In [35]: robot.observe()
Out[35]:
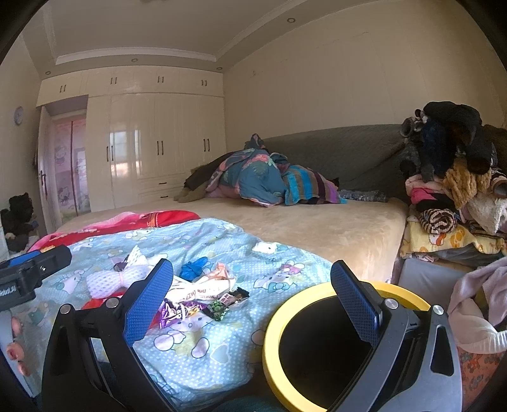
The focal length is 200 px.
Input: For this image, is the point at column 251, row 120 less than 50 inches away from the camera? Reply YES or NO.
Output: NO
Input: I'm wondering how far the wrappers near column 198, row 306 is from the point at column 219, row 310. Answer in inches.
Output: 1.3 inches
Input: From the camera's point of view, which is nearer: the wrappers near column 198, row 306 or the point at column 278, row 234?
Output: The wrappers near column 198, row 306
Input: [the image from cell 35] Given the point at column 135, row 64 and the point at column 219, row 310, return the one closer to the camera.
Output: The point at column 219, row 310
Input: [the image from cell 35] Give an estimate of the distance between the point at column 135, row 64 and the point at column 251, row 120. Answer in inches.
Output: 86.1 inches
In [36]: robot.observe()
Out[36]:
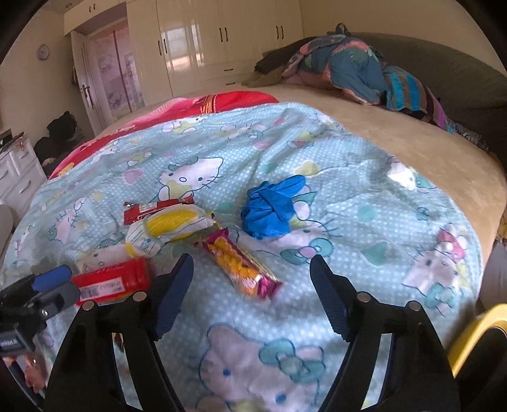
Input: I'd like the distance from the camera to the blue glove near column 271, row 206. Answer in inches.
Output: 7.5 inches
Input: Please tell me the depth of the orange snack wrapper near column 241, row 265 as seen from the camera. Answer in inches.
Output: 5.4 inches
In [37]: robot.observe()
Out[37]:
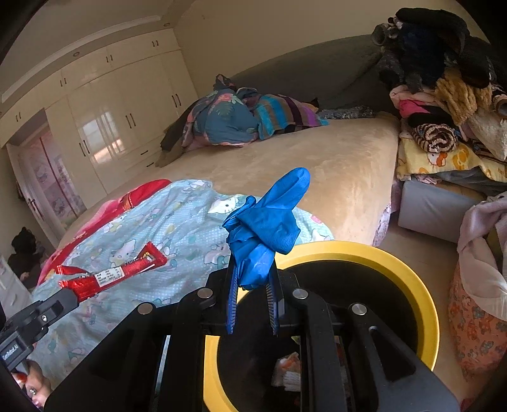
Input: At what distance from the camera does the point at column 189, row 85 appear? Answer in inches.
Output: 103.8 inches
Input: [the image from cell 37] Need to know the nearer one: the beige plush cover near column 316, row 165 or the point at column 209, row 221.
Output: The point at column 209, row 221
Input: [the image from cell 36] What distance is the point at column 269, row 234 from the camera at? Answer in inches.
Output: 7.2 inches
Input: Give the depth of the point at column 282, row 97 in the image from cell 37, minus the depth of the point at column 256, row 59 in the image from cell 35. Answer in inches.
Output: -50.6 inches
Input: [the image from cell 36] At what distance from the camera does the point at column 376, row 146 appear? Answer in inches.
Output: 10.9 inches
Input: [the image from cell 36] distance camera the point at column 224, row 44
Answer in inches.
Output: 72.9 inches
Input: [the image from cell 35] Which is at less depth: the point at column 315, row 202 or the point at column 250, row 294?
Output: The point at column 250, row 294
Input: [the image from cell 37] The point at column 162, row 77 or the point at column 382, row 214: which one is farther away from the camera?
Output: The point at column 162, row 77
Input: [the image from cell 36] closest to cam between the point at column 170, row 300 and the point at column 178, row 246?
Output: The point at column 170, row 300
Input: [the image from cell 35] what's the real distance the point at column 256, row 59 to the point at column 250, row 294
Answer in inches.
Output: 124.9 inches
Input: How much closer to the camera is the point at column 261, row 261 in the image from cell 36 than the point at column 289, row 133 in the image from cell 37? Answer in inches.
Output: 34.8 inches
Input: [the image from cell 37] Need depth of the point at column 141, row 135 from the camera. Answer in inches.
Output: 94.0 inches
